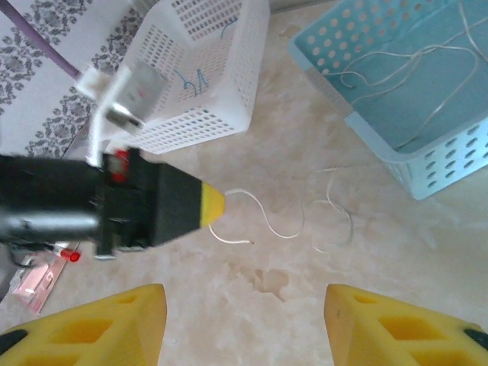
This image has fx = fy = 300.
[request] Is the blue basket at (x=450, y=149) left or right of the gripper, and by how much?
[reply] Right by 14.2 centimetres.
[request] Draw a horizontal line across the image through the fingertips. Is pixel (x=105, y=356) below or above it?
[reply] Below.
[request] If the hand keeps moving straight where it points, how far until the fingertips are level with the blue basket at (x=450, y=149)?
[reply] ~12.6 centimetres.
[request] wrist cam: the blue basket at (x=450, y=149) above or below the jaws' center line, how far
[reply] Up by 0.7 centimetres.
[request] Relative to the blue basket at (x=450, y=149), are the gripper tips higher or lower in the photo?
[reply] Lower.
